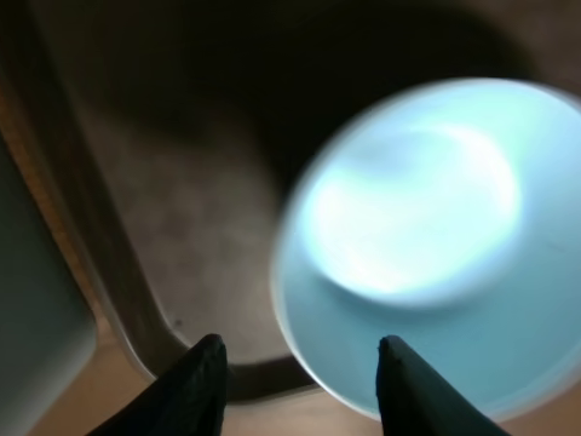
Can you tell how far the light blue bowl near (x=464, y=230) is from the camera, in centimetres? Answer in JSON.
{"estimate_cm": 16.3}
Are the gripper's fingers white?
No, the fingers are black.
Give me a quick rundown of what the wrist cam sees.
A pale blue bowl with a bright glare inside it fills much of the right side, over a dark brown tray with a raised rim. Two black gripper fingertips poke in from the bottom, and part of a smooth grey object shows at the left edge. The image is a bit blurry.
How long would a straight line from the point at (x=475, y=257) to the light blue bowl near (x=464, y=230) be, in centimetres? Answer in JSON.
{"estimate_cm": 1.2}
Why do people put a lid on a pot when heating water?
It keeps the heat in, so the water boils sooner.
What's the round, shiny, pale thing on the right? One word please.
Bowl
